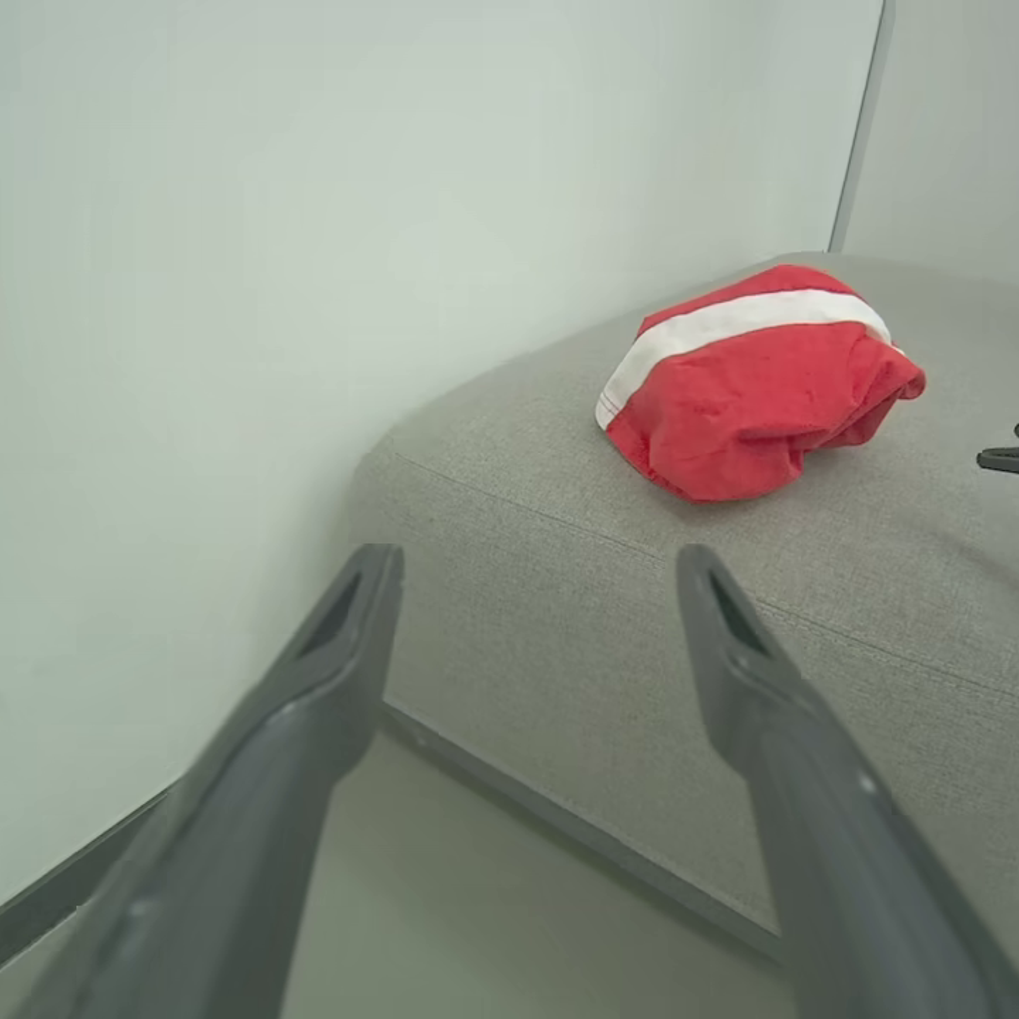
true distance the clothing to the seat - 141 mm
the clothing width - 177 mm
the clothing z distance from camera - 397 mm
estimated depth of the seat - 369 mm
